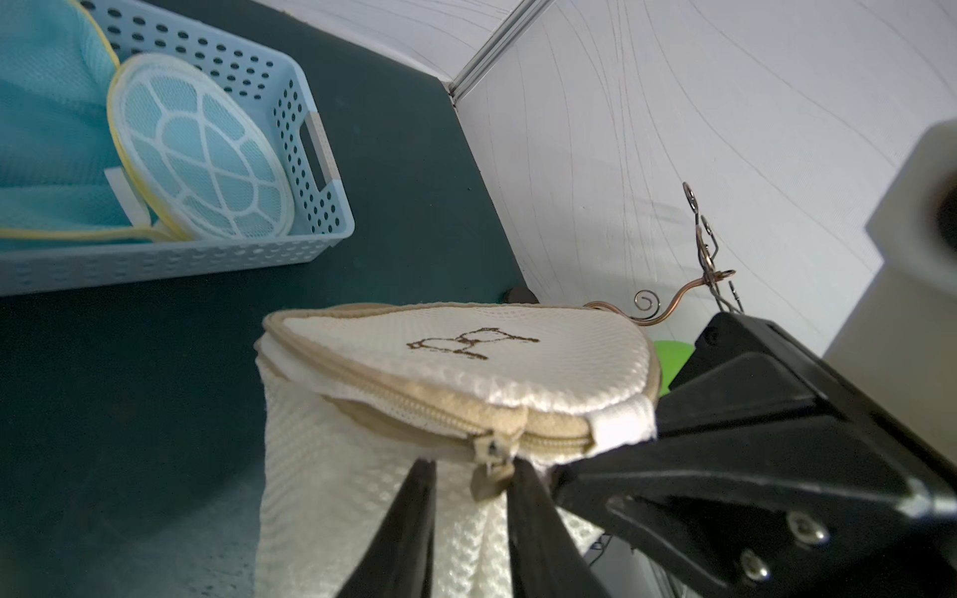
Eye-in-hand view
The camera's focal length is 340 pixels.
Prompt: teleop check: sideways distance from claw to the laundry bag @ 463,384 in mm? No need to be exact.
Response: 2 mm left.

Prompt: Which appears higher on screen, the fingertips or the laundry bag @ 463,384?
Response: The laundry bag @ 463,384.

